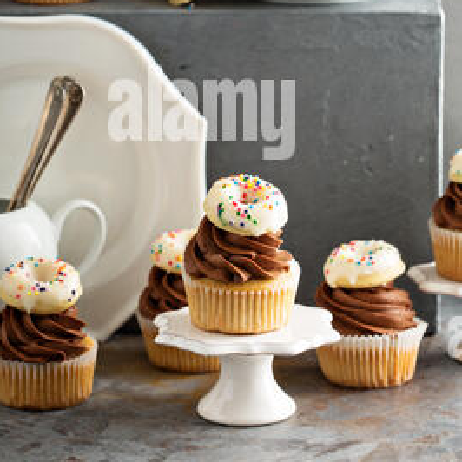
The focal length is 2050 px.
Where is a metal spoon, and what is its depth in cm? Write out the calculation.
Location: (47, 134)
Edges: (14, 209), (72, 79)
Apparent span = sqrt((72 - 14)**2 + (209 - 79)**2) = 142 px
Physical span ~ 9.7 cm
Depth = focal length * physical span / apparent span = 2050 * 9.7 / 142 = 140.0 cm
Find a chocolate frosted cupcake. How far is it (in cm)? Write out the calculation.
Location: (240, 259)
Edges: (238, 334), (244, 174)
Apparent span = sqrt((244 - 238)**2 + (334 - 174)**2) = 160 px
Physical span ~ 10.0 cm
Depth = focal length * physical span / apparent span = 2050 * 10.0 / 160 = 128.1 cm
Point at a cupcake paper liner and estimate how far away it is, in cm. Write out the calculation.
Location: (242, 304)
Edges: (190, 306), (292, 301)
Apparent span = sqrt((292 - 190)**2 + (306 - 301)**2) = 102 px
Physical span ~ 6.4 cm
Depth = focal length * physical span / apparent span = 2050 * 6.4 / 102 = 128.6 cm
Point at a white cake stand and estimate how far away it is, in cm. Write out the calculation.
Location: (247, 363)
Edges: (157, 343), (339, 337)
Apparent span = sqrt((339 - 157)**2 + (343 - 337)**2) = 182 px
Physical span ~ 11.6 cm
Depth = focal length * physical span / apparent span = 2050 * 11.6 / 182 = 130.7 cm
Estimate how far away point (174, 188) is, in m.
1.426
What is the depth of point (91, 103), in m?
1.432
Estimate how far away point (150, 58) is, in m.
1.404
